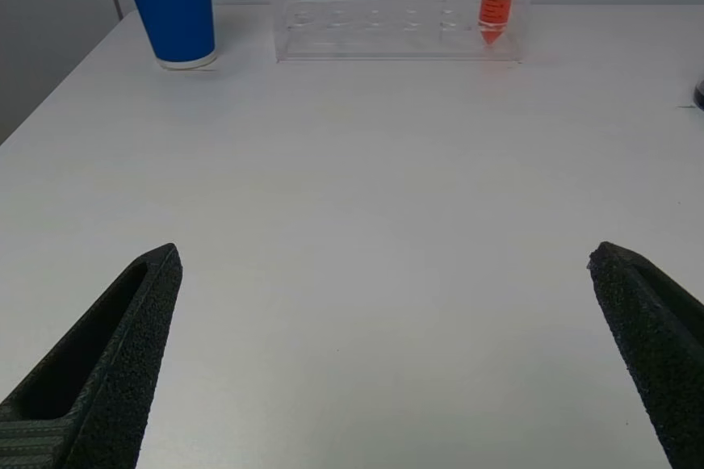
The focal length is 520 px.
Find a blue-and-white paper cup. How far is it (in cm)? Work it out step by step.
Location: (178, 39)
Opposite edges: (145, 28), (212, 23)
Size in pixels = sqrt((212 - 145)^2 + (28 - 23)^2) = 67 px
Actual size ≈ 6.1 cm
Distance = focal length * actual size / size in pixels = 520 * 6.1 / 67 = 47.3 cm
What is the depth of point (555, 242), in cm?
31.7
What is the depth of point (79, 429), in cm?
7.3
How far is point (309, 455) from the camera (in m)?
0.220
